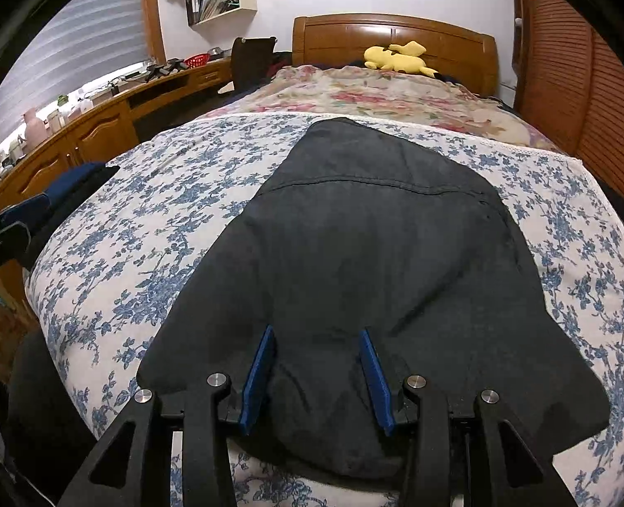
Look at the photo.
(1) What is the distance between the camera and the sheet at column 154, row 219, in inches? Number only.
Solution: 12.8
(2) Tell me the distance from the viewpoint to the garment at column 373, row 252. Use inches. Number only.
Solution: 6.7
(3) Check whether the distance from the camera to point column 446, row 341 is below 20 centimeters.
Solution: Yes
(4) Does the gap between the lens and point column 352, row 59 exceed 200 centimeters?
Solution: No
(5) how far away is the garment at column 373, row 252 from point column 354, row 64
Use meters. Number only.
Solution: 1.628
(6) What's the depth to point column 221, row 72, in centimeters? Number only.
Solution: 145.0
